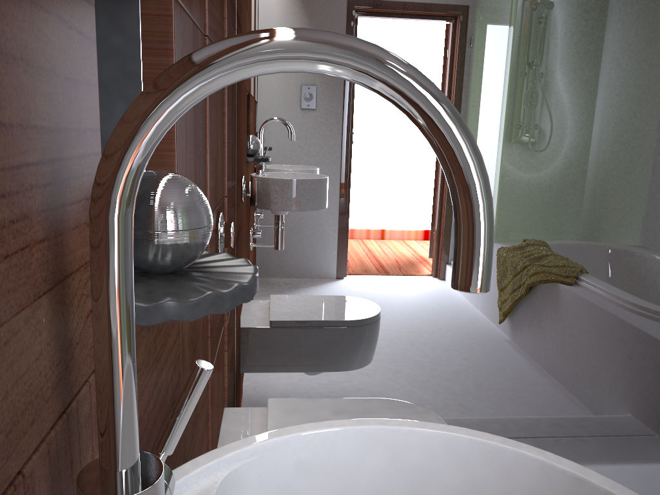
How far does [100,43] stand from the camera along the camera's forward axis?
684 millimetres

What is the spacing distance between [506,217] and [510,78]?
16.1 inches

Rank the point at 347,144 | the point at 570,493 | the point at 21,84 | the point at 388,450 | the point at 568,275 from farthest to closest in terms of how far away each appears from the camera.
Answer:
the point at 568,275 > the point at 347,144 > the point at 388,450 > the point at 570,493 > the point at 21,84

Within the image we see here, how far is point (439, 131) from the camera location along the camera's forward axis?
26 cm

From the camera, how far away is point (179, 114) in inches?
9.8

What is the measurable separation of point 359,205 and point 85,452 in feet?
4.49

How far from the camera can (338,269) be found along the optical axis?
68.2 inches

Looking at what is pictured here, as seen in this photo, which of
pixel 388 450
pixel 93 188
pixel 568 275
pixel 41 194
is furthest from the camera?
pixel 568 275

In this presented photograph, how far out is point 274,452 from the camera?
481 mm

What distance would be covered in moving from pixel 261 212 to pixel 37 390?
139 cm

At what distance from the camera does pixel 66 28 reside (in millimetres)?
333

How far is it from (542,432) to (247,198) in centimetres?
125

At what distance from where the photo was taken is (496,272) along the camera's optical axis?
1782 mm

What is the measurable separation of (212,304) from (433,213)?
130 centimetres

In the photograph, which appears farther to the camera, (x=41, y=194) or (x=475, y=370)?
(x=475, y=370)

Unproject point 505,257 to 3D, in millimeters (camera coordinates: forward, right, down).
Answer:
(1774, 545, 31)

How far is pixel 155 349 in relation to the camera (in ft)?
1.98

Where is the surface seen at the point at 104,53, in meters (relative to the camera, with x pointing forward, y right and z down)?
(0.69, -0.27, -0.23)

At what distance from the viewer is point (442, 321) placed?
1.80m

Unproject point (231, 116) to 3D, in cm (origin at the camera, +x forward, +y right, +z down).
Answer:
(145, -25, -33)

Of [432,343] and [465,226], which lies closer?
[465,226]

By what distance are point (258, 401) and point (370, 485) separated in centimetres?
133
